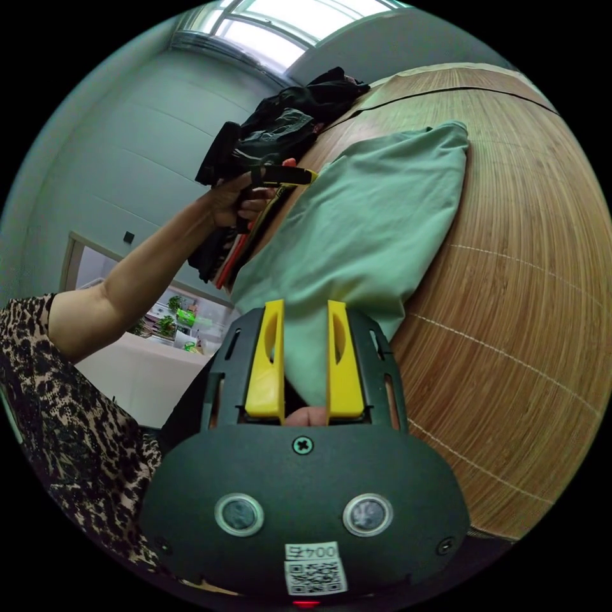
Q: The spot at x=356, y=361 — depth?
A: 7.9 centimetres.
Q: Could you work out the distance between the spot at x=370, y=214 and the spot at x=243, y=336?
A: 20.8 centimetres.
Q: Which is farther from the spot the photo was taken from, the spot at x=406, y=326 or the spot at x=322, y=375?
A: The spot at x=322, y=375.
Q: The spot at x=174, y=199 vs the spot at x=370, y=214, which is nearer the lens?
A: The spot at x=370, y=214.
Q: Give me the depth of the spot at x=380, y=185.
A: 20.3 centimetres.
